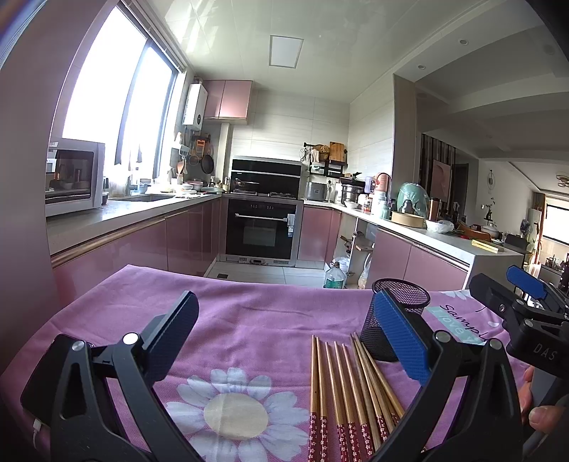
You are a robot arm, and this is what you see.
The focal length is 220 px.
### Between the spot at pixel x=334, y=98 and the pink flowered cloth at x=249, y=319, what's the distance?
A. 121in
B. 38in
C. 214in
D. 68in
A

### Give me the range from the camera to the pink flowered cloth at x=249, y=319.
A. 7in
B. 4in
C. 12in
C

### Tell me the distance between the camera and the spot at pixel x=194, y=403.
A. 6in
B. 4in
A

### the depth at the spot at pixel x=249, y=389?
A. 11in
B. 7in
B

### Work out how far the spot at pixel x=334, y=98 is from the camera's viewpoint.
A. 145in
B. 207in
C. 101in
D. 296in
C

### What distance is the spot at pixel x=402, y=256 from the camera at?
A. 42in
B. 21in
A

